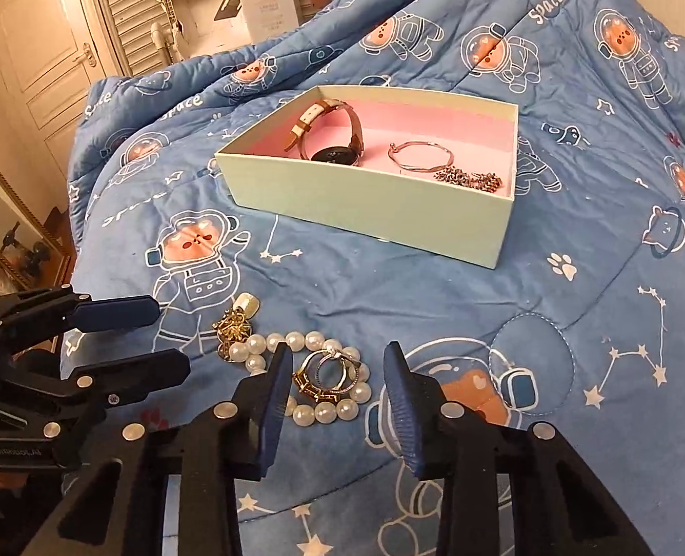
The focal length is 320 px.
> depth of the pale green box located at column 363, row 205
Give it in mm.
176 mm
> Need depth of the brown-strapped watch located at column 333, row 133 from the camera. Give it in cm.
29.8 cm
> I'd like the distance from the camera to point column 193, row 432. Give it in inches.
2.6 in
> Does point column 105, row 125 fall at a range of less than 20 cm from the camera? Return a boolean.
False
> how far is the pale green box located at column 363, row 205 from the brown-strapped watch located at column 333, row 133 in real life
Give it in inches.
6.4 in
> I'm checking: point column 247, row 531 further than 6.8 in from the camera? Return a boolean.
False
